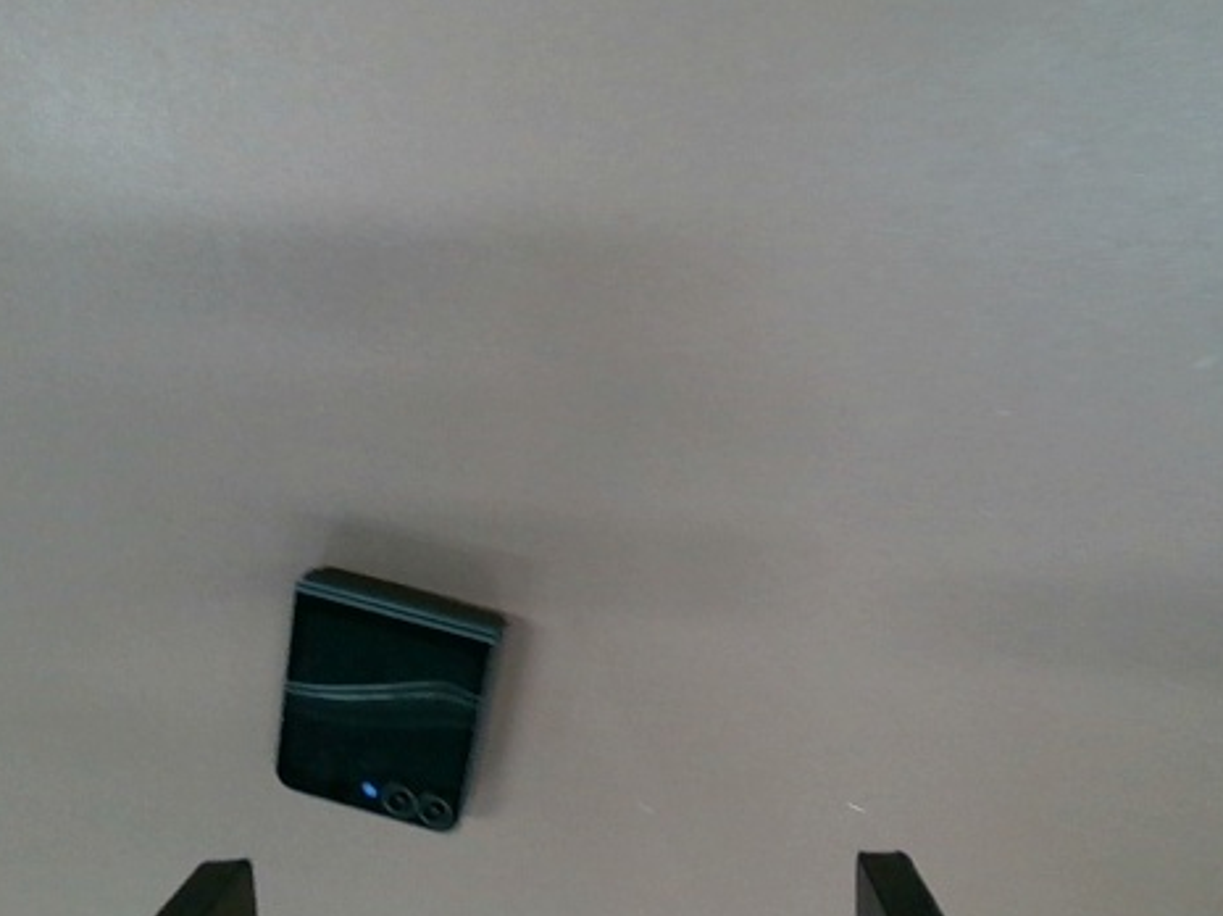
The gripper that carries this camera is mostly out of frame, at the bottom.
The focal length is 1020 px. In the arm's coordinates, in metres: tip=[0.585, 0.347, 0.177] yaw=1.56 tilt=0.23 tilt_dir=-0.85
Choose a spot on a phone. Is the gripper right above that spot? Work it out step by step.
Phone: at (390, 698)
Going straight down, the gripper lands at: (677, 545)
Offset right in the picture ≈ -0.096 m
Offset up in the picture ≈ -0.053 m
Picture right, in the arm's axes = (cos(yaw), sin(yaw)) = (cos(1.56), sin(1.56)) = (0.011, 1.000)
Picture up, in the arm's axes = (-sin(yaw), cos(yaw)) = (-1.000, 0.011)
Move = offset right × picture right + offset up × picture up = -0.096 × (0.011, 1.000) + (-0.053) × (-1.000, 0.011) = (0.052, -0.097) m
New position = tip + move = (0.585, 0.347) + (0.052, -0.097) = (0.637, 0.250) m
Length of the move = √(0.052² + (-0.097)²) = 0.110 m
Lined up (within 0.02 m)? 0.110 ≥ 0.02, so no
